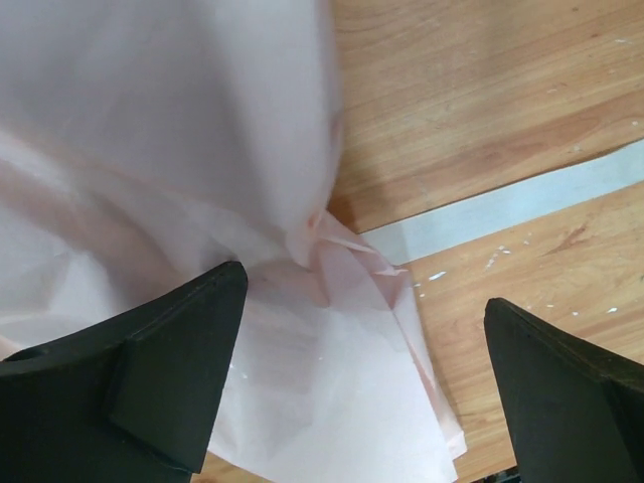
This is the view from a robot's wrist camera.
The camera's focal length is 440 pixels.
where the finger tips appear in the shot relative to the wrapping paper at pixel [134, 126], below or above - below
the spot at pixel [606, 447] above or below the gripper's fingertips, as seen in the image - below
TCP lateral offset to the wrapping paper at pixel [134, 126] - left: 0.079m
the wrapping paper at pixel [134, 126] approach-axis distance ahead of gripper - 0.046m
